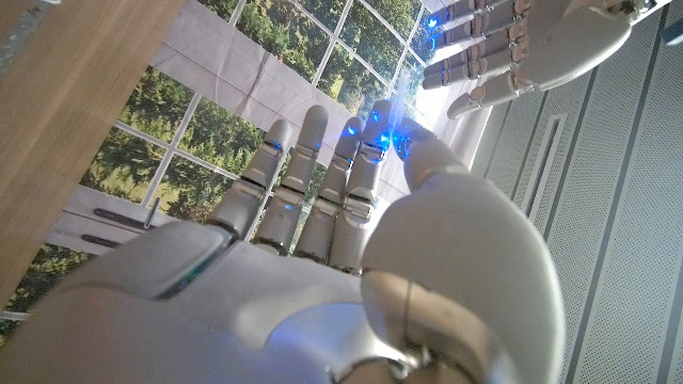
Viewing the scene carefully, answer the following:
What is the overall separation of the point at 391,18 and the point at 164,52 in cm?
55.3

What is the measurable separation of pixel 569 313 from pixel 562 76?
123.6 centimetres

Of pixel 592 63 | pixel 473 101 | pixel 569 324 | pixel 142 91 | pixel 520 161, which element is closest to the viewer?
pixel 592 63

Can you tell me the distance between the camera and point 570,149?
1.24 meters

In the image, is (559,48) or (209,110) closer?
(559,48)

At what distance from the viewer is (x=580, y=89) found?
1331 millimetres

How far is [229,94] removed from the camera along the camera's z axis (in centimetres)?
50.3

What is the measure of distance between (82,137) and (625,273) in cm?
161.9

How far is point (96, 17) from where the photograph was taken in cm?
26.7

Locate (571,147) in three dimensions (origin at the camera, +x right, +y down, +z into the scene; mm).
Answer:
(1174, -253, 1244)

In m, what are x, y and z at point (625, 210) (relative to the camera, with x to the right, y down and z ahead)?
(1.170, 0.040, 0.999)

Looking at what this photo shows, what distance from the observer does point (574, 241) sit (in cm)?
108.1

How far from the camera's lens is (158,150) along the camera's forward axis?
457mm

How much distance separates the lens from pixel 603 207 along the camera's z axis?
3.461ft

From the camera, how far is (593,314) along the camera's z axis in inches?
37.21

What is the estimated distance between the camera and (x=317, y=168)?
2.001 ft

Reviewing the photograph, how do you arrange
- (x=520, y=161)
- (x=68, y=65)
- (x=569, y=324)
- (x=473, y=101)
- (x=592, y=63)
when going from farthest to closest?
(x=520, y=161) → (x=569, y=324) → (x=68, y=65) → (x=473, y=101) → (x=592, y=63)

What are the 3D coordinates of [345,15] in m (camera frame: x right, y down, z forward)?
(-0.002, -0.431, 0.602)

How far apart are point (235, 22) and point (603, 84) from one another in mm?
1764

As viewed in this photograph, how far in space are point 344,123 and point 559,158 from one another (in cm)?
130.1

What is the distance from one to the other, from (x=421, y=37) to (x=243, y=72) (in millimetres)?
524

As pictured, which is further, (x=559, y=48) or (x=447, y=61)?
(x=447, y=61)

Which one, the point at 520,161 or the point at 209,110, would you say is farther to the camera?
the point at 520,161
